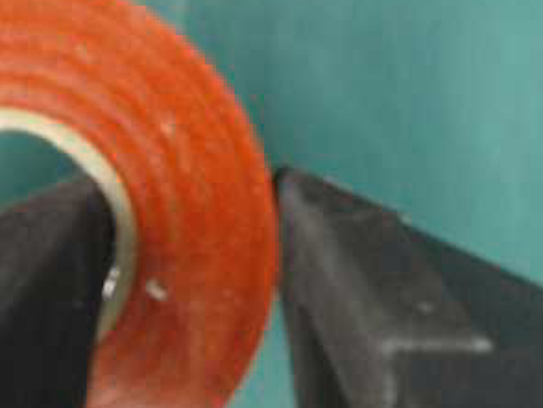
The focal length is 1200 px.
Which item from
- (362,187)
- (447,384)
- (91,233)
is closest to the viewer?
(447,384)

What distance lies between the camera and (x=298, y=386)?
0.138m

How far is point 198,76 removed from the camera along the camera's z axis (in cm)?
14.7

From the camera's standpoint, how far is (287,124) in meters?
0.205

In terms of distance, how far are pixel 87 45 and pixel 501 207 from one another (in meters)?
0.090

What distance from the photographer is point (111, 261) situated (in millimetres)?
155

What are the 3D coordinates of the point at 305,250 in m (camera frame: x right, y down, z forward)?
(0.004, 0.005, 0.126)

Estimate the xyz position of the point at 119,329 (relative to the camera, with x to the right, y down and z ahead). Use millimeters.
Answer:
(-19, 16, 151)

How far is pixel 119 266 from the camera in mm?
149

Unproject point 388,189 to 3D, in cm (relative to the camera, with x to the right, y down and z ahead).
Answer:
(2.0, -0.3, 20.7)

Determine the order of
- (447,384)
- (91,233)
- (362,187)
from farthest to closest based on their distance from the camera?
(362,187), (91,233), (447,384)

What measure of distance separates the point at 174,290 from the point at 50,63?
3.2cm

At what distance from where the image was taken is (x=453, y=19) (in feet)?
0.679

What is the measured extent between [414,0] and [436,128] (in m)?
0.022

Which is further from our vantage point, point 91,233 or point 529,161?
point 529,161

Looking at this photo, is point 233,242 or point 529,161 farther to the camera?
point 529,161

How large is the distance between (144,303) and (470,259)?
1.94 inches

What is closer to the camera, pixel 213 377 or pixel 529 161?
pixel 213 377

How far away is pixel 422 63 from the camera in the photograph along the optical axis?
207mm

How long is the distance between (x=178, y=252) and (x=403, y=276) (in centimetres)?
4.6

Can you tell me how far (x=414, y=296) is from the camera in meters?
0.104

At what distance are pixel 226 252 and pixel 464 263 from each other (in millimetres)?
43

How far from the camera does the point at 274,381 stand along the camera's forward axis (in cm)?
20.5
